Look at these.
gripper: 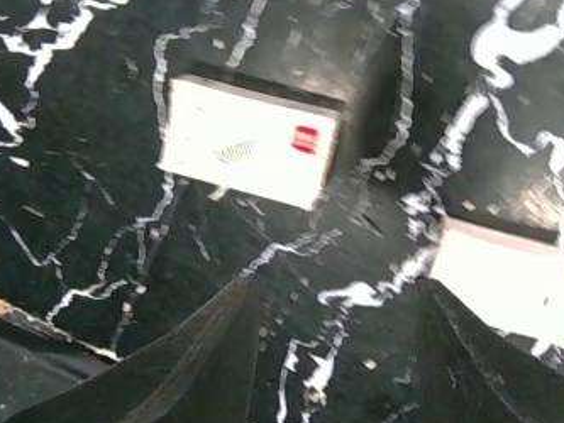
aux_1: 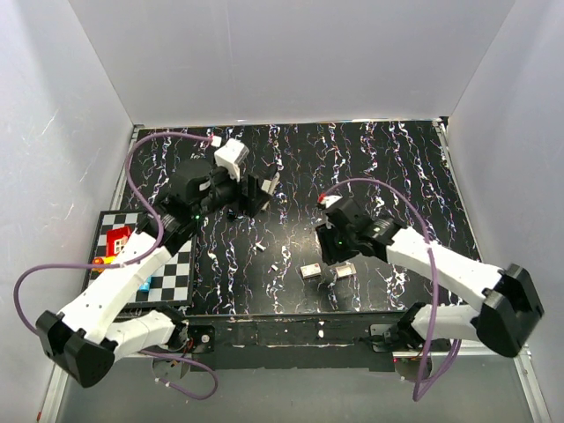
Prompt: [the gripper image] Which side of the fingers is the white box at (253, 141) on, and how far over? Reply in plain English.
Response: The left-right offset of the white box at (253, 141) with respect to the end effector is 2.7 cm left.

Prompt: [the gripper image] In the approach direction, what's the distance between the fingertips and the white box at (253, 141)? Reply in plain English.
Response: Moving straight along its axis, the tool tip reaches the level of the white box at (253, 141) after 7.1 cm.

